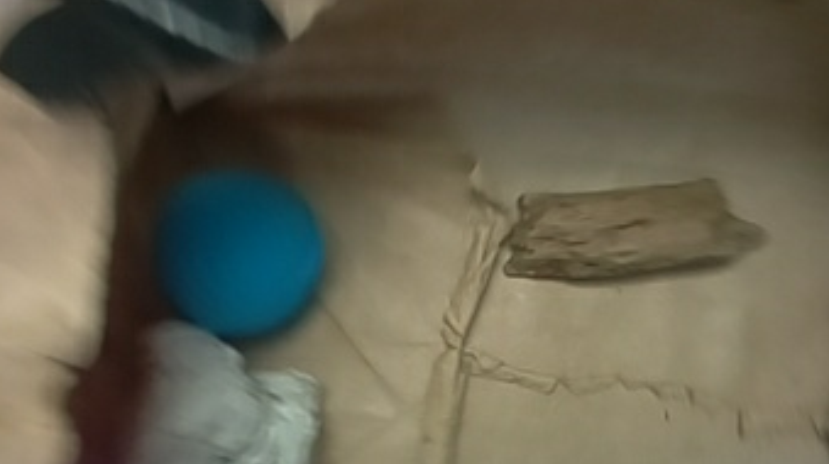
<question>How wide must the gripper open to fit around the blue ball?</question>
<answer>3.9 centimeters</answer>
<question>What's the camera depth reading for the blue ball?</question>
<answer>19.3 centimeters</answer>
